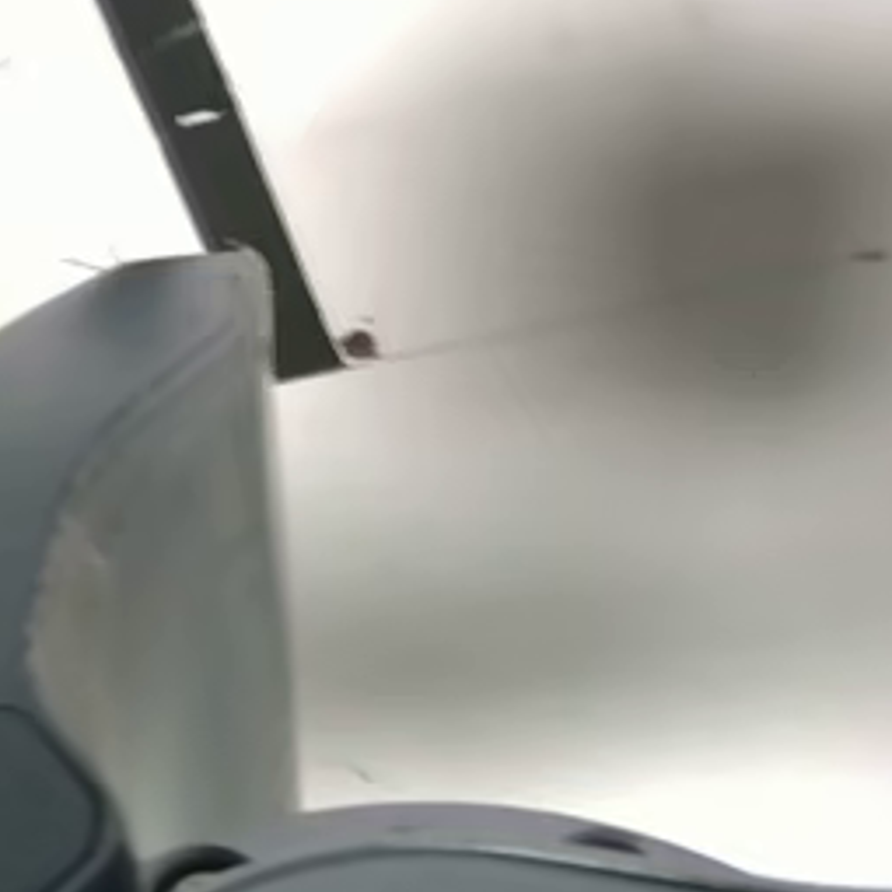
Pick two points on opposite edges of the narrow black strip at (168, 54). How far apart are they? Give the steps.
Real span: about 1.9 cm
Edges: (126, 72), (207, 39)
Span in the image = sqrt((207 - 126)^2 + (72 - 39)^2) = 87 px
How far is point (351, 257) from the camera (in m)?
0.305
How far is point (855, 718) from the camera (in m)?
0.360
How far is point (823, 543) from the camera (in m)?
0.330
